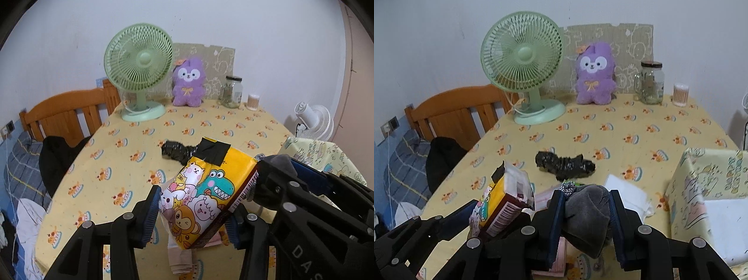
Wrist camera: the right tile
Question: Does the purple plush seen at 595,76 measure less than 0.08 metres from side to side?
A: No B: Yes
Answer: A

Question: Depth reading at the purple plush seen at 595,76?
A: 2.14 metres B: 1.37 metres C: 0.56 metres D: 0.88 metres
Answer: C

